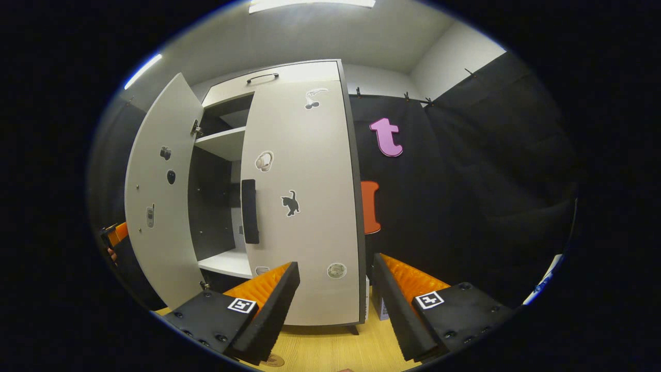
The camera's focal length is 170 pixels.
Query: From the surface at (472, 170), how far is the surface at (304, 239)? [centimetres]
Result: The surface at (472, 170) and the surface at (304, 239) sit about 101.4 centimetres from each other.
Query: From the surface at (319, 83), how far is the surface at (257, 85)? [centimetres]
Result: The surface at (319, 83) and the surface at (257, 85) sit about 21.3 centimetres from each other.
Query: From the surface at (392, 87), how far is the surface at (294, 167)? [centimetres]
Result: The surface at (392, 87) and the surface at (294, 167) sit about 236.5 centimetres from each other.
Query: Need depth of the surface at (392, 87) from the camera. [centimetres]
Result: Relative to the camera, the surface at (392, 87) sits at a depth of 181.6 centimetres.
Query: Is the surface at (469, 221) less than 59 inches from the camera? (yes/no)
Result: yes
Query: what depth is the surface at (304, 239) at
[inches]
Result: In camera coordinates, the surface at (304, 239) has a depth of 12.7 inches.
